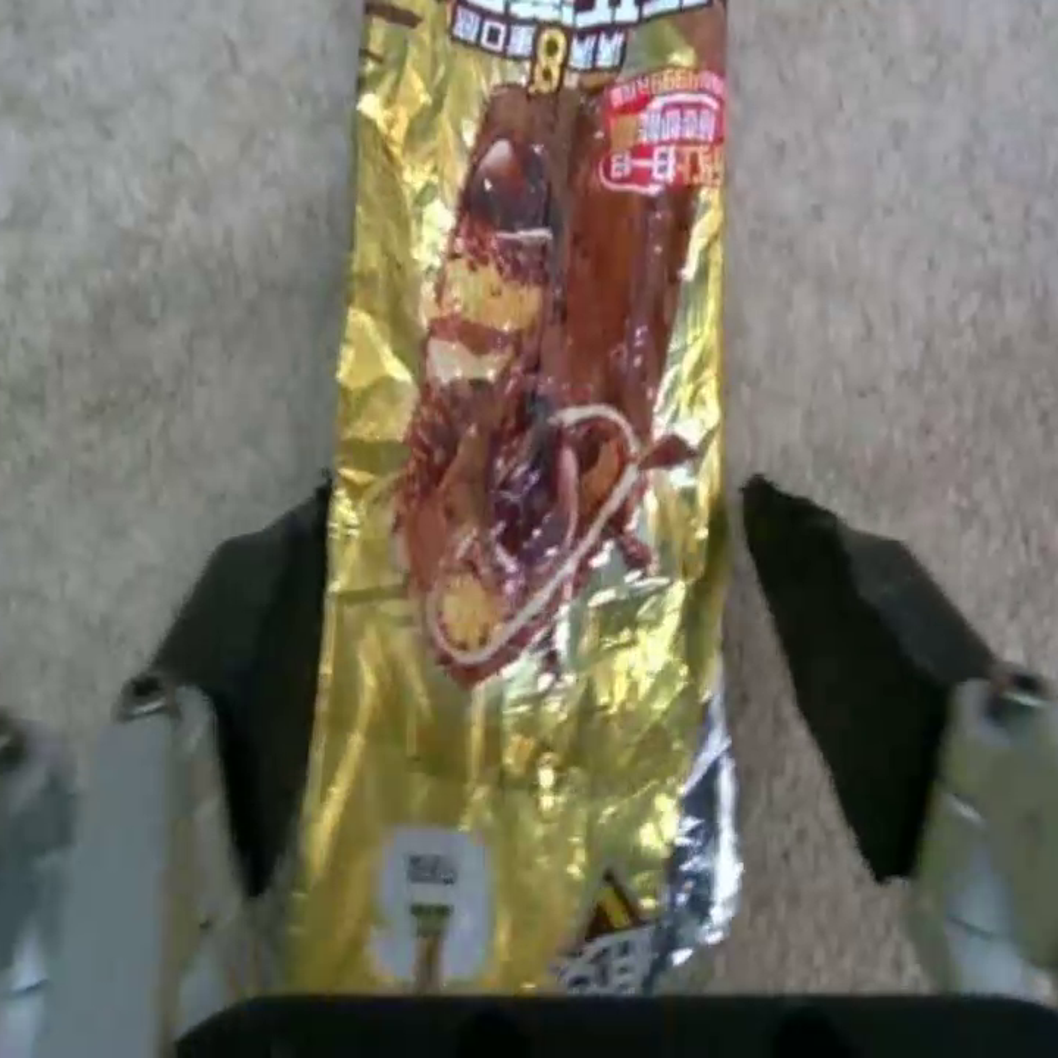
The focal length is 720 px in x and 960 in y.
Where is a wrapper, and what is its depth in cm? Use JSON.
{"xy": [525, 513], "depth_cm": 11.4}
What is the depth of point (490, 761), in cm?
10.8
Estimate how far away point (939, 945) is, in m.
0.088
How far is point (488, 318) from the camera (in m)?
0.120
